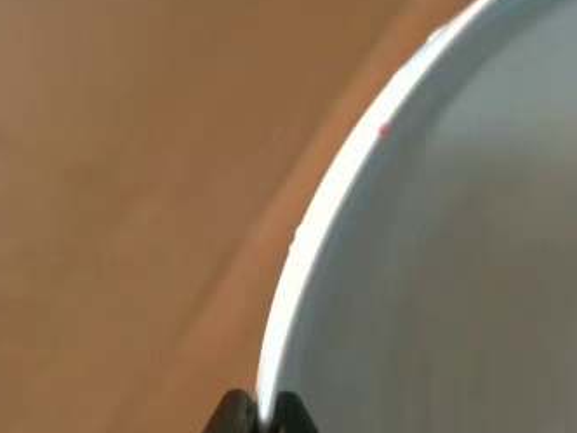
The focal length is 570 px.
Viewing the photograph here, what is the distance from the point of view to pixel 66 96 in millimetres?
519

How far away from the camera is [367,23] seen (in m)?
0.590

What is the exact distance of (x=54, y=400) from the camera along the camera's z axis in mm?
671

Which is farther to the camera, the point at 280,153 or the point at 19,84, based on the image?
the point at 280,153

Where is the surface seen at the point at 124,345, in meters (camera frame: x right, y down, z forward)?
(-0.198, 0.155, 0.670)

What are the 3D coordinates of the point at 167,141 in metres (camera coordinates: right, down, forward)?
(-0.124, -0.076, 0.574)

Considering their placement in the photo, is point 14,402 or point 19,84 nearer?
point 19,84

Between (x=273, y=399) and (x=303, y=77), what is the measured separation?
1.755 ft

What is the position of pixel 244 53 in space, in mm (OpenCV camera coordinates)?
(-45, -162, 559)

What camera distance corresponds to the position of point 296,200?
607 millimetres

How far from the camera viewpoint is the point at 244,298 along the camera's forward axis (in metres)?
0.619

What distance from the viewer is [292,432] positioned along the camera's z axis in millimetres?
76

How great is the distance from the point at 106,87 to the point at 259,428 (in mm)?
501

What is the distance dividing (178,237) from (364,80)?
262 millimetres

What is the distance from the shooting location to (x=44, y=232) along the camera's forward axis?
57.0 cm

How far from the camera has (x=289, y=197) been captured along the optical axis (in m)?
0.622

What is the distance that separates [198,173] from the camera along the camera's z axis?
1.970ft

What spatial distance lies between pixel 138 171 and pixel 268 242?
159 mm

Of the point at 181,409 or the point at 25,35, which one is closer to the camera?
the point at 25,35

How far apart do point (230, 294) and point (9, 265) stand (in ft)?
0.781

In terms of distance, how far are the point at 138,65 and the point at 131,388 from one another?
0.405 metres
